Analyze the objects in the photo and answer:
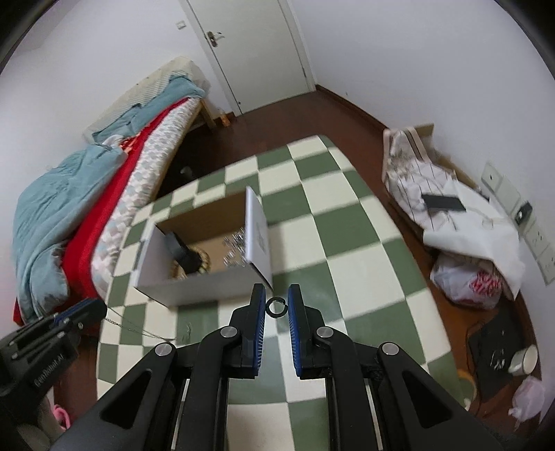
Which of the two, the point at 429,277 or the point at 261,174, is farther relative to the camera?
the point at 429,277

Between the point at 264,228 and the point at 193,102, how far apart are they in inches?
66.47

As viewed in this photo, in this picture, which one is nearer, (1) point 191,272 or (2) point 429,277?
(1) point 191,272

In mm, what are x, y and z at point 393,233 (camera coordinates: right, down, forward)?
(155, -3, 253)

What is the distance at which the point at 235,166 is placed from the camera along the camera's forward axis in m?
0.473

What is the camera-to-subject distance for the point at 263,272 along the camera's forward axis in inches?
9.43

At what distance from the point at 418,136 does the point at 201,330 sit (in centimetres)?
84.0

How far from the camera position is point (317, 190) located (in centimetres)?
34.3

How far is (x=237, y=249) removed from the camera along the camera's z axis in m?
0.318

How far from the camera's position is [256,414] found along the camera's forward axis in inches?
6.76

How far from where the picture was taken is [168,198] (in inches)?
19.41

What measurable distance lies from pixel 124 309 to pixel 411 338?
457mm

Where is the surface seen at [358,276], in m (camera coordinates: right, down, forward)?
(0.097, 0.048, 0.237)

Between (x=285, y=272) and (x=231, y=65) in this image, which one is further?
(x=231, y=65)

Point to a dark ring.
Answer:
(276, 307)

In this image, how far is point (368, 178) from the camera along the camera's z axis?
94.6 cm

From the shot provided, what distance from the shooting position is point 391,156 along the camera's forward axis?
60.5 cm

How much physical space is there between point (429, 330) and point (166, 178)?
1922mm
